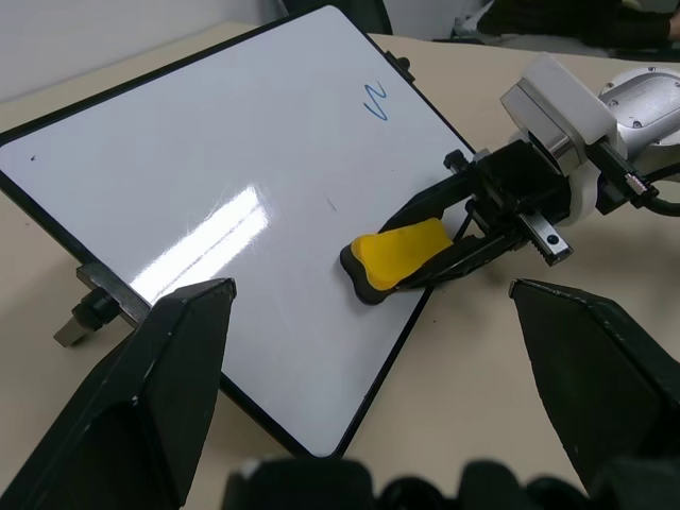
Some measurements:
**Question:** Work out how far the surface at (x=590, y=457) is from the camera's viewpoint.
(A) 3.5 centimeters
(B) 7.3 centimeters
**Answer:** (B) 7.3 centimeters

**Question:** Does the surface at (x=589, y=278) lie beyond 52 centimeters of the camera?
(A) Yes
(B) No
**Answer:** (B) No

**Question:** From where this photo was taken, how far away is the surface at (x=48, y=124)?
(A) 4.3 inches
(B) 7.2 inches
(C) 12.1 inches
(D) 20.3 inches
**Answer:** (B) 7.2 inches

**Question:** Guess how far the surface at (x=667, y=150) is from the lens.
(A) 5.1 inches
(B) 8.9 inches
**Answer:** (B) 8.9 inches

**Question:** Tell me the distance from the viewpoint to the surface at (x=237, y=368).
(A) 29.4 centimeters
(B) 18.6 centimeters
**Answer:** (B) 18.6 centimeters

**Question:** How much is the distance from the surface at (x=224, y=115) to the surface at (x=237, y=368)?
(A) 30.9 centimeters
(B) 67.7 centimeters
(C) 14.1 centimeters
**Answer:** (C) 14.1 centimeters

